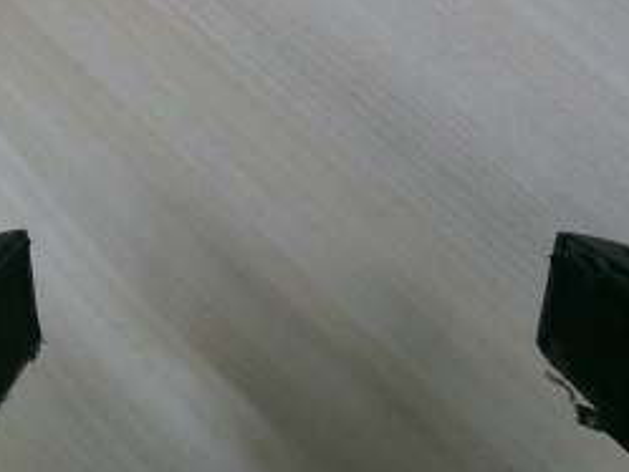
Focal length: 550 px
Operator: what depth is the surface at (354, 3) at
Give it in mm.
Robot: It's 138 millimeters away.
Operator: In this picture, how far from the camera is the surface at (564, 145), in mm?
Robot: Close to 136 millimeters.
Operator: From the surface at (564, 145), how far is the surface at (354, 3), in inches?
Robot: 2.4 inches
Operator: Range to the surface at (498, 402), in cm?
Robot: About 13.2 centimeters from the camera.
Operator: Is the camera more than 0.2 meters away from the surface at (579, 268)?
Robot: Nope
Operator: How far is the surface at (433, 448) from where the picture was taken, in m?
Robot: Depth: 0.132 meters.
